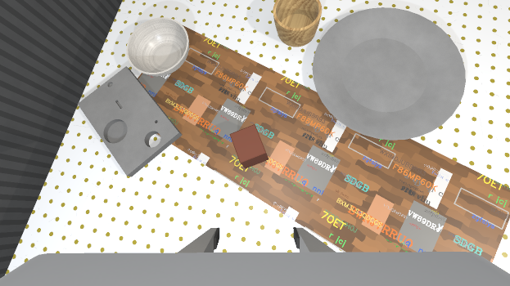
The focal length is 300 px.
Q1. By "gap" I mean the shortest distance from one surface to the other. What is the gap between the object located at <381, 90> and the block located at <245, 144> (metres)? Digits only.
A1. 0.116

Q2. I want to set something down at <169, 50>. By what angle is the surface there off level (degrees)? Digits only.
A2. 0

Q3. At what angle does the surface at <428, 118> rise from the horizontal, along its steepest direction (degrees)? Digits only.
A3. 20

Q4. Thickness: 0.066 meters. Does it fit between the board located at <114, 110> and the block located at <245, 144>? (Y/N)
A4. Y.

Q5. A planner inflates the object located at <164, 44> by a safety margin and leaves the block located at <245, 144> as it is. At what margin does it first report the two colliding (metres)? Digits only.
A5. 0.162

